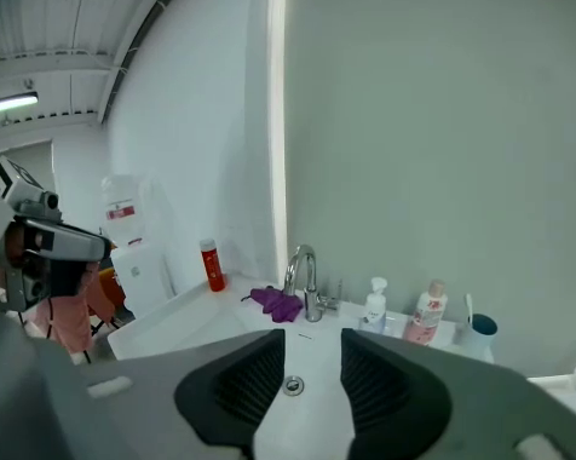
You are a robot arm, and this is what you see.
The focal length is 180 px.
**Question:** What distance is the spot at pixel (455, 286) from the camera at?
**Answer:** 43.3 centimeters

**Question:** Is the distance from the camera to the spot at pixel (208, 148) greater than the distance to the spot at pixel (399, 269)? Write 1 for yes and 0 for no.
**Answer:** 1

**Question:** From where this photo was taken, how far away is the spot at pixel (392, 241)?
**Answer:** 53.5 centimeters

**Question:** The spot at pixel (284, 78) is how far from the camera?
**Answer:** 60.7 centimeters

